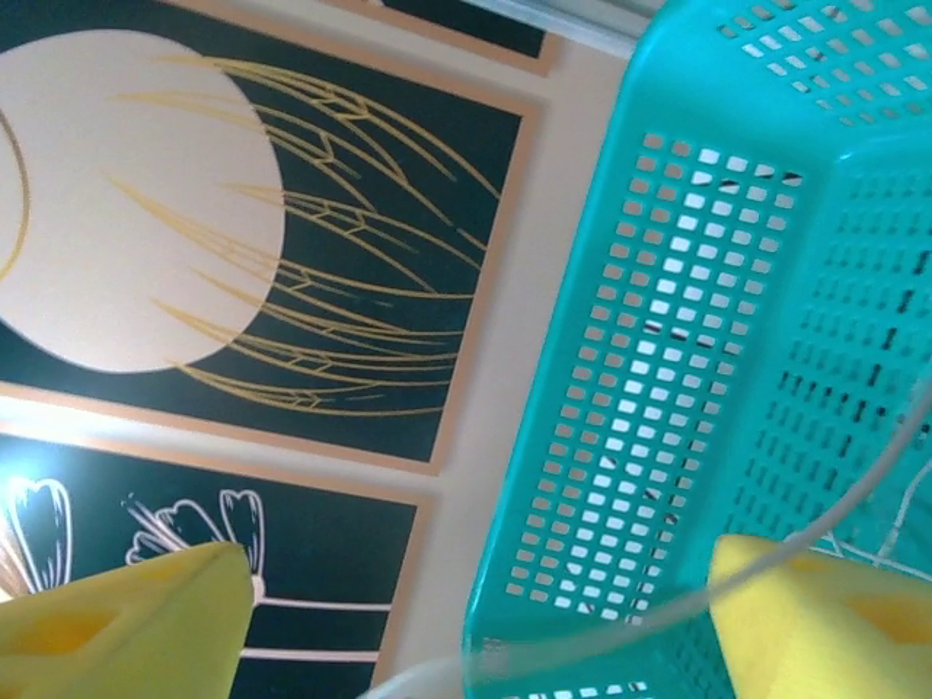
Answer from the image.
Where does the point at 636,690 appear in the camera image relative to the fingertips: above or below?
below

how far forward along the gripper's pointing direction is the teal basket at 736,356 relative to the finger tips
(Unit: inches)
7.5

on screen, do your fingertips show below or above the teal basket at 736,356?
below

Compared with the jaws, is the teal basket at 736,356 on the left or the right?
right

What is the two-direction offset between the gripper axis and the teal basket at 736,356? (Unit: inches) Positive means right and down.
(5.2, 2.2)

